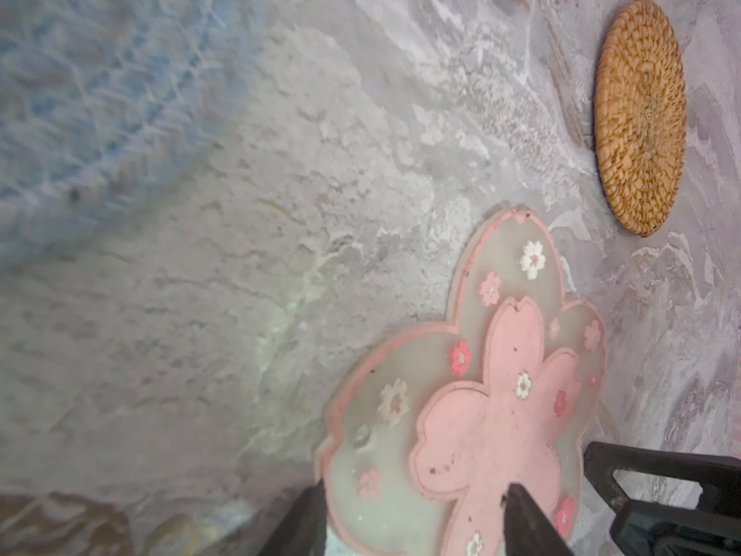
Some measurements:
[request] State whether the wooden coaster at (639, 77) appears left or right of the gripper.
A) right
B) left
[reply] A)
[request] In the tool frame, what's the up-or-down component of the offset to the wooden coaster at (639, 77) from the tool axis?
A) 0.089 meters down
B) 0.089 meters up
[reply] B)
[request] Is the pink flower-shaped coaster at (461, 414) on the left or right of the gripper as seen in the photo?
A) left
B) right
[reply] B)
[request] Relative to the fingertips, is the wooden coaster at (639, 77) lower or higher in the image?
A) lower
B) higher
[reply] B)
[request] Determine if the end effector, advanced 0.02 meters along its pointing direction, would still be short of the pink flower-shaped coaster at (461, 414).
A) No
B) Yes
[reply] B)
